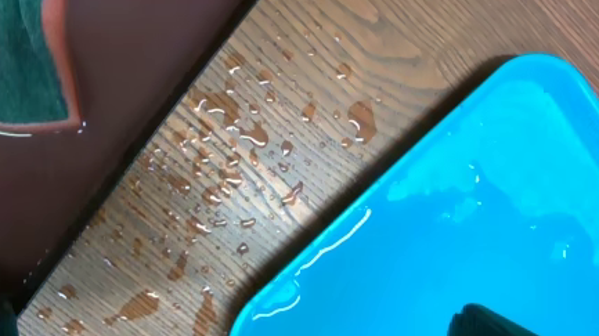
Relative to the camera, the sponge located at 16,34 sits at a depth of 214 millimetres.
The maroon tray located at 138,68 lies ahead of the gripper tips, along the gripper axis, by 179 millimetres.
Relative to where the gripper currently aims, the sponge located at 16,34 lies 104 millimetres to the left and 35 millimetres up.
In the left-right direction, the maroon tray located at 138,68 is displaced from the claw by 54 millimetres to the left.
